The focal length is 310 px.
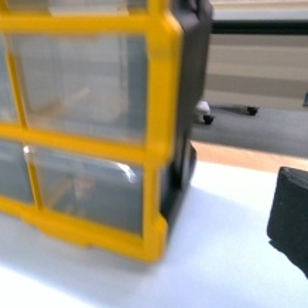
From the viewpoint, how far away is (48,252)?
11.39 inches

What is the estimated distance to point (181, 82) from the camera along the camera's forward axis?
221 millimetres

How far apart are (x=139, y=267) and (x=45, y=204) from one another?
112mm

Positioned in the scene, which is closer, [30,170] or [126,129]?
[126,129]

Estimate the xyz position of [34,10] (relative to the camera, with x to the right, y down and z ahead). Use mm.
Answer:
(-88, -107, 217)

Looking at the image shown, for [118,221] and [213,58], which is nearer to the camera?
[118,221]

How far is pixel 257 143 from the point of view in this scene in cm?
177.6

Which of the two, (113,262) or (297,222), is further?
(113,262)

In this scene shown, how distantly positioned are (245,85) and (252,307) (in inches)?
47.22

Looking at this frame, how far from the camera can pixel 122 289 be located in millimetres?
261

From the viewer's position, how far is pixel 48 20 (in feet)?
0.67

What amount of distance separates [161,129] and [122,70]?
0.05 m

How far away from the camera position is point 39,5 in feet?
0.70

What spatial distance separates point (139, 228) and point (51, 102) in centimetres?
13.4

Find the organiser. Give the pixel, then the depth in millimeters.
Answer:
(34, 110), 251 millimeters

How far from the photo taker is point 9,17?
0.21 meters

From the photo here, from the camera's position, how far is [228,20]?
1.00m

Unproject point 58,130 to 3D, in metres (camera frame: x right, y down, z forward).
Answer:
(-0.081, -0.020, 0.252)
